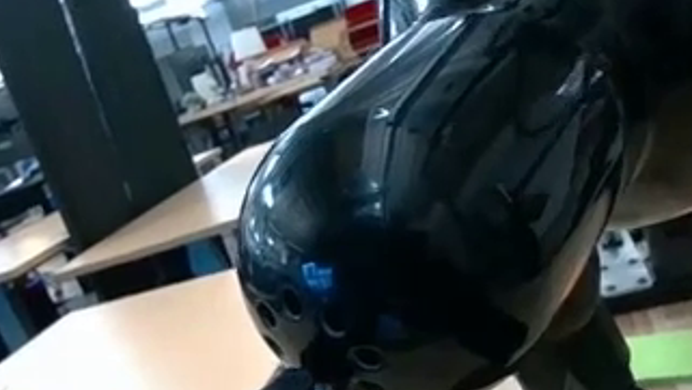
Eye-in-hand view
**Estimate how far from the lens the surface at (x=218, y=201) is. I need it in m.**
About 2.362 metres

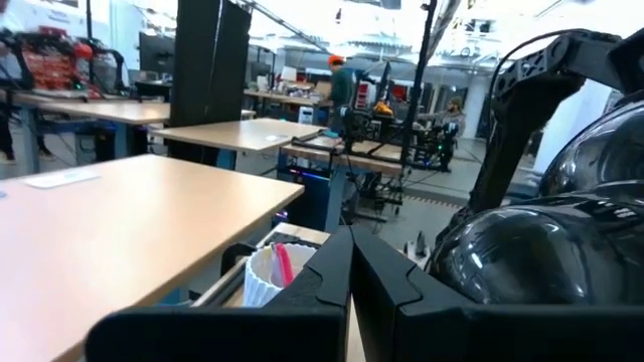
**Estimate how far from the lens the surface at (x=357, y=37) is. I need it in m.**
About 5.134 metres

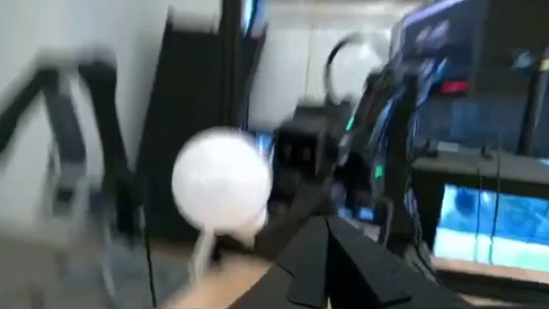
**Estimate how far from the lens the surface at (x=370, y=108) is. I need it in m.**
About 0.506 metres

